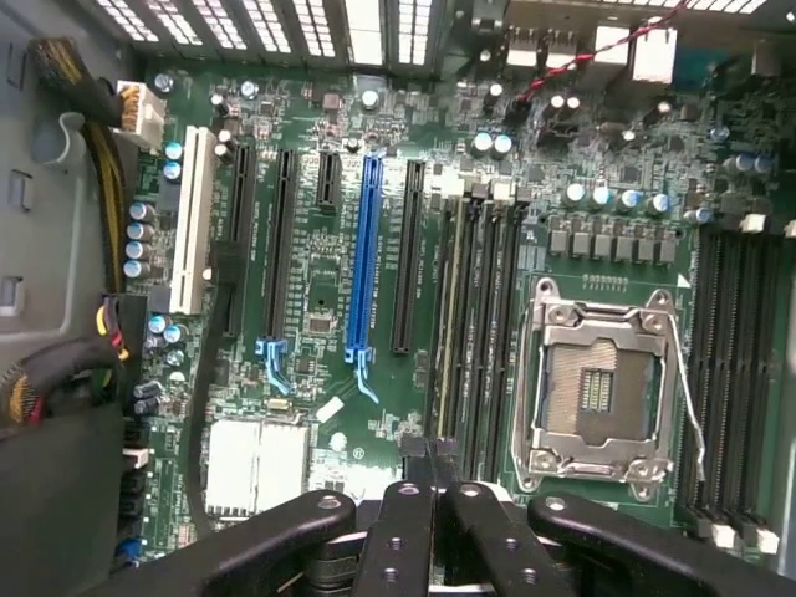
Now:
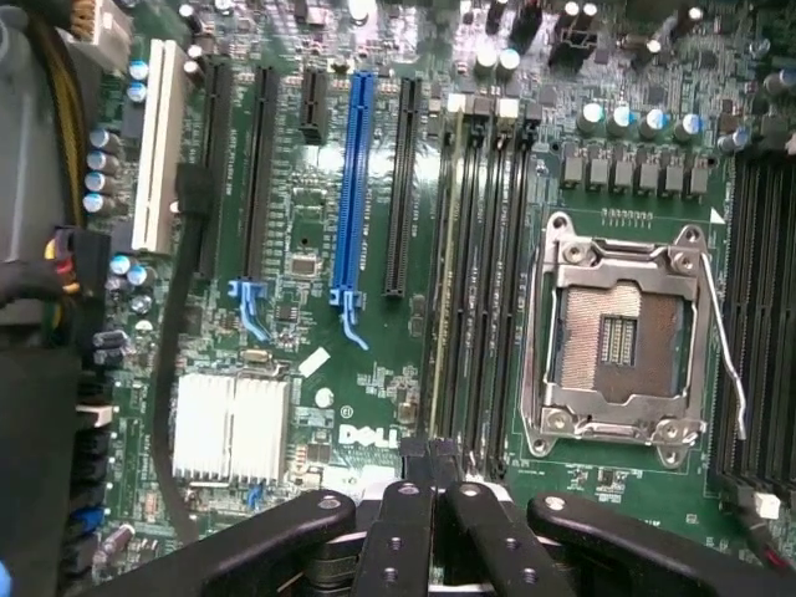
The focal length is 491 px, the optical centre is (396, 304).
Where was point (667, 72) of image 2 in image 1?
[640, 154]
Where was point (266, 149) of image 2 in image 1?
[288, 222]
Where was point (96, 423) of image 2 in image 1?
[136, 465]
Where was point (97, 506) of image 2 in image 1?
[136, 538]
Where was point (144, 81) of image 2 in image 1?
[179, 161]
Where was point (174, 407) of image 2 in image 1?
[205, 449]
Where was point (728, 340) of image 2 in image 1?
[691, 390]
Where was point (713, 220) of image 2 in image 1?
[680, 285]
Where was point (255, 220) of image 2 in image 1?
[278, 285]
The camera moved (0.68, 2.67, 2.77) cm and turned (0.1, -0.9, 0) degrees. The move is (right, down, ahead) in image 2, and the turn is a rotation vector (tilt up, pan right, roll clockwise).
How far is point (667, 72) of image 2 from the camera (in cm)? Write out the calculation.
Match in image 1: (640, 154)
Lens distortion: small
With the camera's turn undone = (640, 154) rotated by (-0.1, 0.9, 0) degrees = (650, 154)
Parallax in y = 154 − 72 = 82 px
Pixels from centre = 154 − 304 = -150 px
Depth = (focal length × move down − pixels from centre × move ahead) / parallax = (491 × 2.67 − (-150) × 2.77) / 82 = (1310.97 − (-415.5)) / 82 = 1726.47 / 82 = 21.1 cm
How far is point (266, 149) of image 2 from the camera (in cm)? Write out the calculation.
Match in image 1: (288, 222)
Lens distortion: small
With the camera's turn undone = (288, 222) rotated by (-0.1, 0.9, 0) degrees = (296, 223)
Parallax in y = 223 − 149 = 74 px
Pixels from centre = 223 − 304 = -81 px
Depth = (focal length × move down − pixels from centre × move ahead) / parallax = (491 × 2.67 − (-81) × 2.77) / 74 = (1310.97 − (-224.37)) / 74 = 1535.34 / 74 = 20.7 cm
